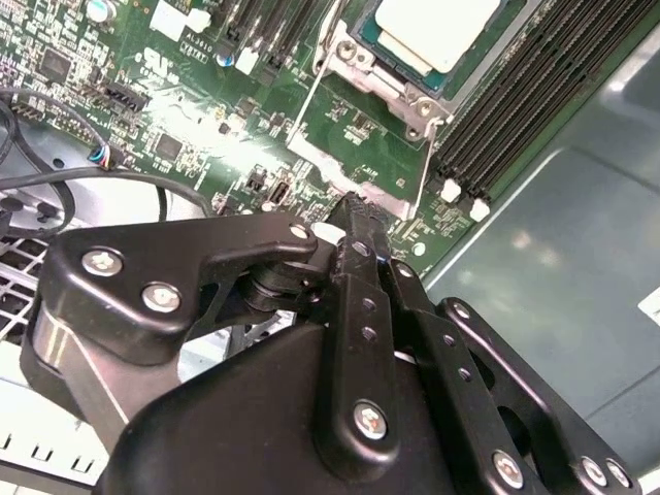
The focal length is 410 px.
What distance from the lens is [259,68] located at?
17.5 cm

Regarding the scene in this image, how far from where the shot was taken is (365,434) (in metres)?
0.06

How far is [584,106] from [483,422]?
19.1cm

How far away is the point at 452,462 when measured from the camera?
6.9cm

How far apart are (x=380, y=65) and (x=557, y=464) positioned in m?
0.17

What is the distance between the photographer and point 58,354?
0.07 m

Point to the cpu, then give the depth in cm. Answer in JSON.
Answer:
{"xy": [432, 26], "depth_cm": 17.5}

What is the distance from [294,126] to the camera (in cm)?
20.3

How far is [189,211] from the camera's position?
0.24 meters

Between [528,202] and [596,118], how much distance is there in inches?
1.93

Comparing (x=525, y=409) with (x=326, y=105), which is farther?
(x=326, y=105)

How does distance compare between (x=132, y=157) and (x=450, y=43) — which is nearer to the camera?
(x=450, y=43)

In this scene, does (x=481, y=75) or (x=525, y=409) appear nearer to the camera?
(x=525, y=409)

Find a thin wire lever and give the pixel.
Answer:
(309,92)

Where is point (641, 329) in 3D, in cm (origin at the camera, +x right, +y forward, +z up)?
(10.2, 13.2, -2.7)

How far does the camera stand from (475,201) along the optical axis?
8.38 inches

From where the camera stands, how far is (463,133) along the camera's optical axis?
0.672 feet

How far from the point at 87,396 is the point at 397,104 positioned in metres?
0.17

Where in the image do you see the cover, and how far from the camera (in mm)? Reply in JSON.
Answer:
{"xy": [358, 60], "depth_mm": 185}

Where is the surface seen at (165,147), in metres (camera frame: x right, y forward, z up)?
(-0.082, 0.206, 0.049)
